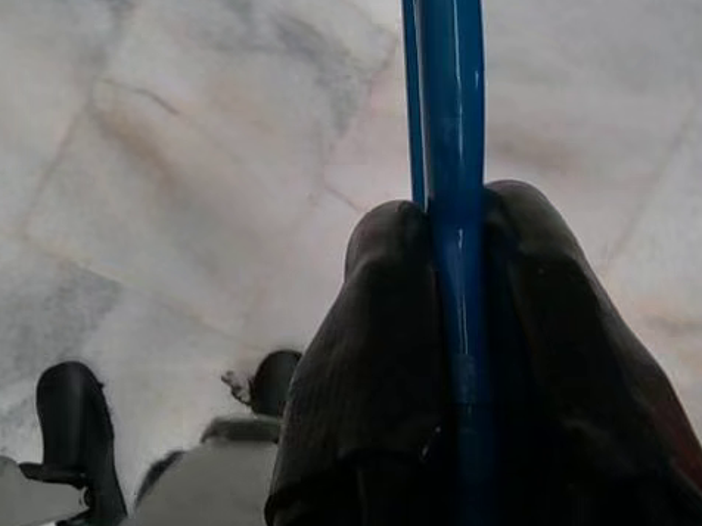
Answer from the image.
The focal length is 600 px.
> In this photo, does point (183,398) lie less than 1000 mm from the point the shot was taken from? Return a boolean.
True
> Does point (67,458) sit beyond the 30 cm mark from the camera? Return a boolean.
True
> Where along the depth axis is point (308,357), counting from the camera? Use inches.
Approximately 2.7 in.
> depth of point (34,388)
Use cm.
Approximately 66.7 cm.
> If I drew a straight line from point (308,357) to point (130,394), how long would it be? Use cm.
Approximately 65.0 cm.
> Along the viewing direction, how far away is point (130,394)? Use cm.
Approximately 66.2 cm.
